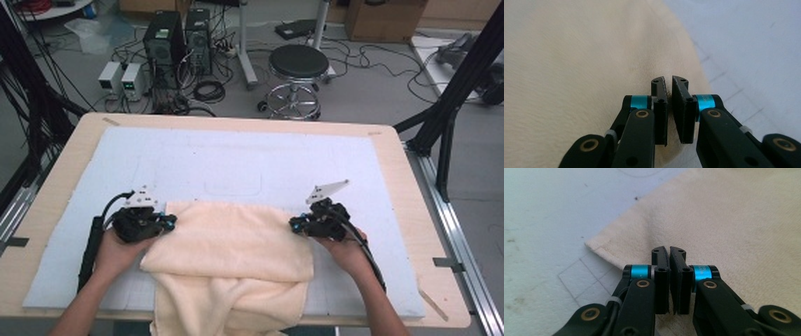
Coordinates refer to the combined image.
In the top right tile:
what depth is pixel x=666, y=26 at
(Unit: mm)
157mm
What's the length of the vector from pixel x=587, y=43 to the mat @ x=749, y=45? (Unit: mm)
158mm
Estimate depth: pixel x=585, y=85. (Unit: mm)
138mm
what depth is the mat @ x=749, y=45 at
(Unit: mm)
138mm
Pixel x=587, y=43 and pixel x=621, y=130: which of them is farther from the lens?
Pixel x=587, y=43
What's the camera depth reading for pixel x=767, y=31? (Unit: mm)
142mm
